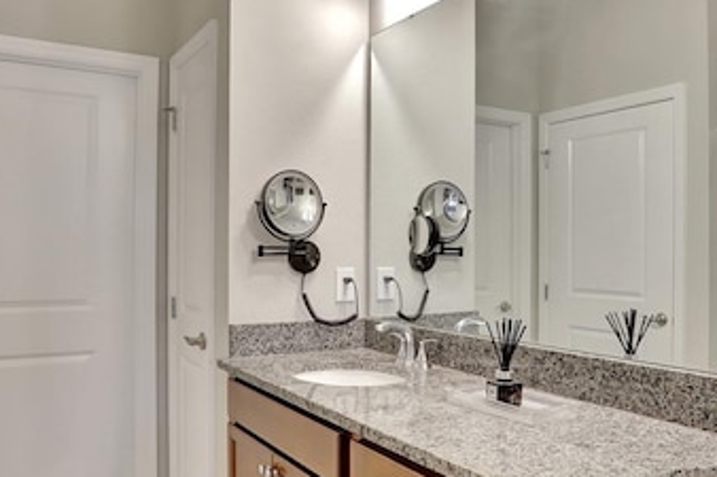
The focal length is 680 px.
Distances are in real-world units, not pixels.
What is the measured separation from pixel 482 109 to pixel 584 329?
2.53 ft

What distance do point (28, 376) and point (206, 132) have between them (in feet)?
4.13

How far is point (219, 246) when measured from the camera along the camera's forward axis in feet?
7.79

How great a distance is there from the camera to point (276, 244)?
2.37 meters

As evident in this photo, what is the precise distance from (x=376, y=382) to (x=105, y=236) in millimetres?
1486

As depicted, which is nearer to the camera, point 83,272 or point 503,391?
point 503,391

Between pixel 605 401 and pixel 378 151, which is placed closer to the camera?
pixel 605 401

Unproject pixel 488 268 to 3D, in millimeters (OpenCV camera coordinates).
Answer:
(399, 90, 2061)

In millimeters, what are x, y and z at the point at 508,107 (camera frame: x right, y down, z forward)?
(448, -392, 2012)

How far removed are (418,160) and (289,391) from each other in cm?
97

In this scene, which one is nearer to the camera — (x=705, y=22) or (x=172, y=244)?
(x=705, y=22)

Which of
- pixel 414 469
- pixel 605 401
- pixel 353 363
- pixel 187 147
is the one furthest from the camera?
pixel 187 147

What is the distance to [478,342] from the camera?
2065 millimetres

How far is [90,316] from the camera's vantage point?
2.93 meters

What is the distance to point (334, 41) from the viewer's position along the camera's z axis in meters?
2.52

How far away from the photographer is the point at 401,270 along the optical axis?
2.46 m

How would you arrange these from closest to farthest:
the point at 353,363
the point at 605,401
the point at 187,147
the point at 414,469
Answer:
the point at 414,469
the point at 605,401
the point at 353,363
the point at 187,147

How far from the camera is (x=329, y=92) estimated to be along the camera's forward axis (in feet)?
8.21

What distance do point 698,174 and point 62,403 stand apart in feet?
8.43

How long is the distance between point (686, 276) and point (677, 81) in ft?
1.44

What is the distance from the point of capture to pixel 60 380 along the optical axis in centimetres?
289

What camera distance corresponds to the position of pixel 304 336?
7.96 feet

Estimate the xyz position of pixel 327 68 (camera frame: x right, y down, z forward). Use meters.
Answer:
(-0.11, -0.62, 2.50)
